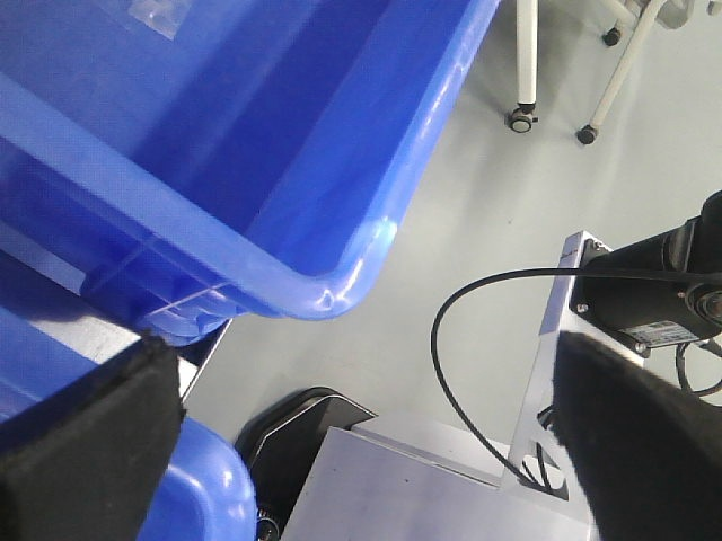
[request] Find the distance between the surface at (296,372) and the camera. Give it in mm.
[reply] Roughly 1077 millimetres from the viewpoint.
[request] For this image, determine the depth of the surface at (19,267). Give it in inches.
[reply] 10.3 inches, roughly.
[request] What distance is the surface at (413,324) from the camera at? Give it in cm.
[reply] 124.5 centimetres from the camera.
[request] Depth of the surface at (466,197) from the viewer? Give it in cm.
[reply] 143.6 centimetres.
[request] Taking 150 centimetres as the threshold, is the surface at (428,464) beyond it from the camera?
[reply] nope
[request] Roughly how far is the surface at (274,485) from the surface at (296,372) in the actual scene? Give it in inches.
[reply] Around 8.6 inches, point to point.
